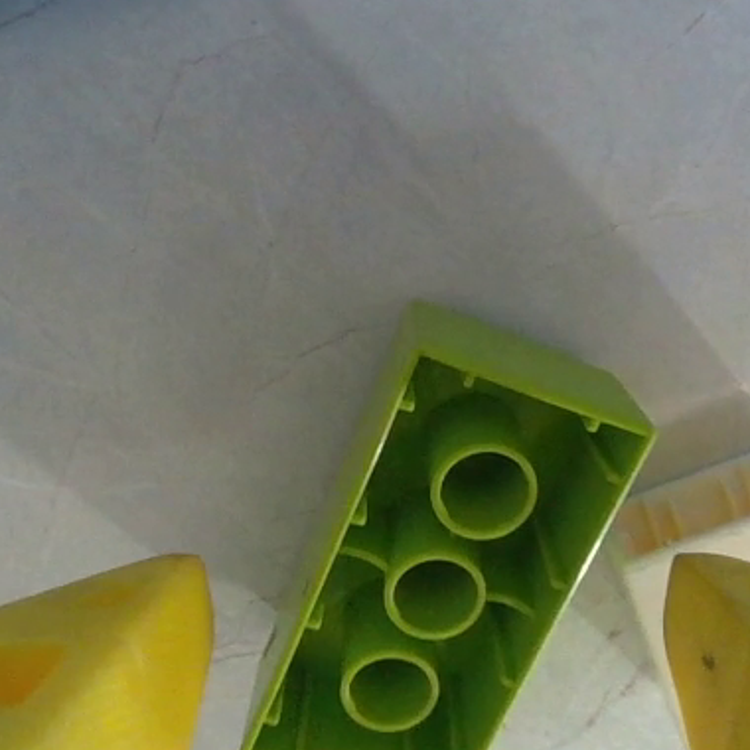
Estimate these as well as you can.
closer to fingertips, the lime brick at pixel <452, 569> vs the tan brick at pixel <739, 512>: lime brick
